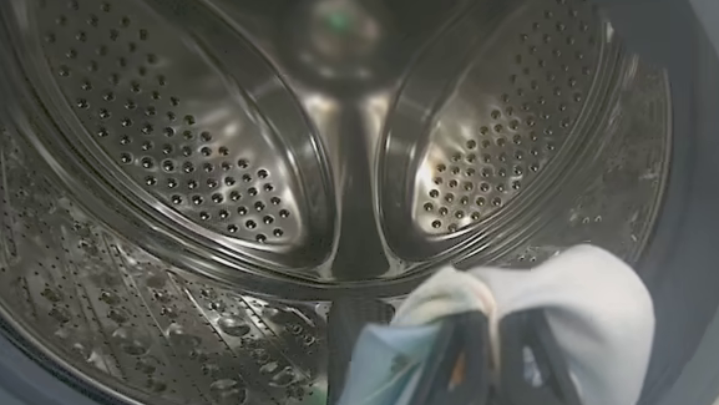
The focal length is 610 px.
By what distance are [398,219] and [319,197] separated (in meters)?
0.072

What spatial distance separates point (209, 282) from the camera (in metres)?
0.554

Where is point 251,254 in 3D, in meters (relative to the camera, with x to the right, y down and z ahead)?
(-0.091, 0.046, 0.580)

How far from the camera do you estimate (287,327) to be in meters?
0.535

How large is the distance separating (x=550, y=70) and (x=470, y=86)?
6.7 centimetres

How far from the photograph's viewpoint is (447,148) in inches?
21.08

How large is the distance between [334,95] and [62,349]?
0.905 ft

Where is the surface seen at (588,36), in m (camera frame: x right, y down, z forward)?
(0.179, -0.133, 0.471)

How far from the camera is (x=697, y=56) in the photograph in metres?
0.168

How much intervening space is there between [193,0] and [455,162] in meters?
0.234

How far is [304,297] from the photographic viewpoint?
0.580m

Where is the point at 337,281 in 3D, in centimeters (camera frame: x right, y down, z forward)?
(-1.9, 7.2, 59.3)

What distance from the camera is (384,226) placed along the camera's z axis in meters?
0.580

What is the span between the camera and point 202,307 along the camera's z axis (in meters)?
0.531

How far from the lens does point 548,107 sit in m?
0.508

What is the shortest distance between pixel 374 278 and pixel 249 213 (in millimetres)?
126

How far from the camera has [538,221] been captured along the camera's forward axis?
54.4 centimetres

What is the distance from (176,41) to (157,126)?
0.223 feet
